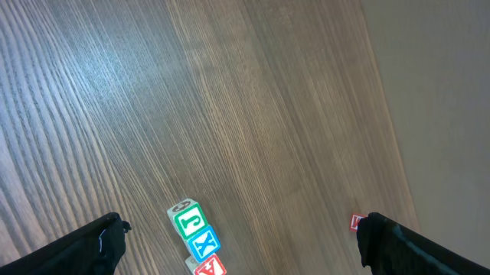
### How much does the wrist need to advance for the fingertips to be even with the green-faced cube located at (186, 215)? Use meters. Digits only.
0.125

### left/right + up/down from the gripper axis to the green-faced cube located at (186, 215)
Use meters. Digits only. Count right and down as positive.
-0.061, 0.113

